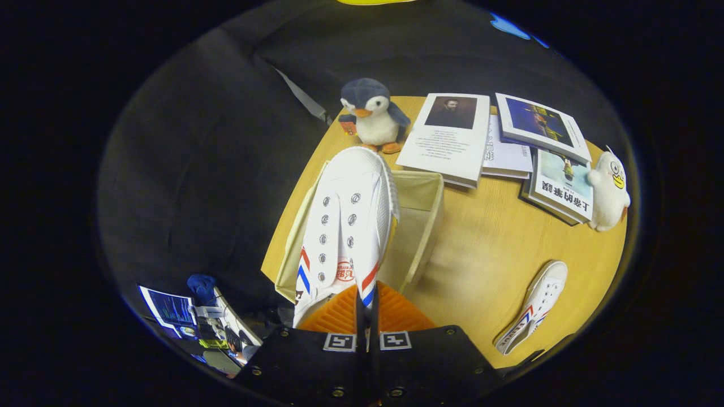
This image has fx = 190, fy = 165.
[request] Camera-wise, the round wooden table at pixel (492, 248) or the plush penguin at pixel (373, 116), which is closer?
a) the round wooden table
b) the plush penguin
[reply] a)
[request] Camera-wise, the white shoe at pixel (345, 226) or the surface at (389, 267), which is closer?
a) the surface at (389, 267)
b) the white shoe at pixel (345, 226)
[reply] b)
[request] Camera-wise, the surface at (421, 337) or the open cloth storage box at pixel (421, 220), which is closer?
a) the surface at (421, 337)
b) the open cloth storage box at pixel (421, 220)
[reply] a)
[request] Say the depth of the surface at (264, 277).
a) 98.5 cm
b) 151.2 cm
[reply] a)
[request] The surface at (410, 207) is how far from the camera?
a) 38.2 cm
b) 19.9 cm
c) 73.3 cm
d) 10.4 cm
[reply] a)
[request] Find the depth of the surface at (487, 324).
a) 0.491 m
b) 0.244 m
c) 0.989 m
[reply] b)
